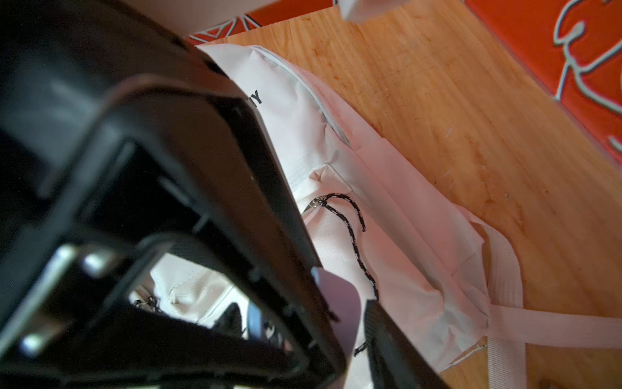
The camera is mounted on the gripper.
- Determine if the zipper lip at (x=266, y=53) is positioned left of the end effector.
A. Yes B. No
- A
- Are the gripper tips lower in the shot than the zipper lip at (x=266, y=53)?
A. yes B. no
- A
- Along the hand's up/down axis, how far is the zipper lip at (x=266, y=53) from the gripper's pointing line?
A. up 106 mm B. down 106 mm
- A
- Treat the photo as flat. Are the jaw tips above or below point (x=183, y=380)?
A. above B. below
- A
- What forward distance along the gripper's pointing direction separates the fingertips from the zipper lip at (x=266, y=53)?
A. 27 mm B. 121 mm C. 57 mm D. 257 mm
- D
